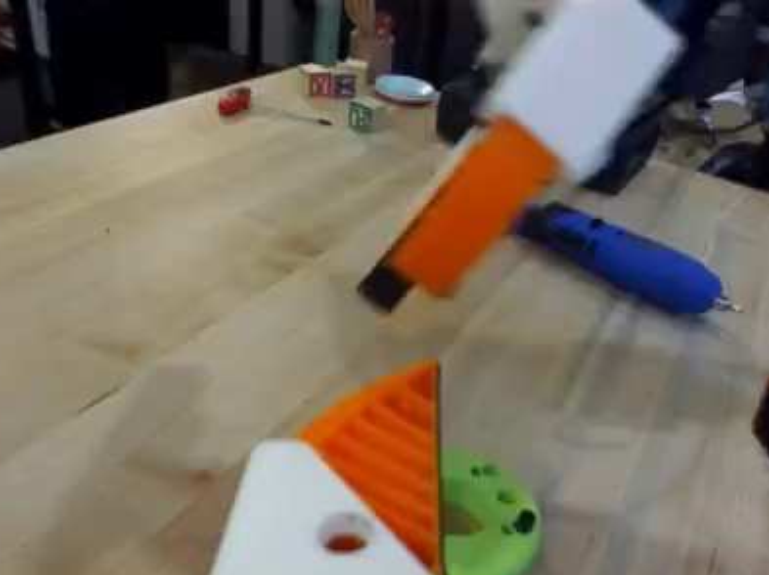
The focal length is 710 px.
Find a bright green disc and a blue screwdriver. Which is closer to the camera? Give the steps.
Bright green disc: pixel (492, 519), depth ≈ 35.8 cm
Blue screwdriver: pixel (644, 266), depth ≈ 59.6 cm
Compare the depths: 35.8 < 59.6
Closer to the camera: bright green disc
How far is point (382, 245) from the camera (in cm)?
61.2
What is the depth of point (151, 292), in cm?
49.9
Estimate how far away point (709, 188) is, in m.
0.877
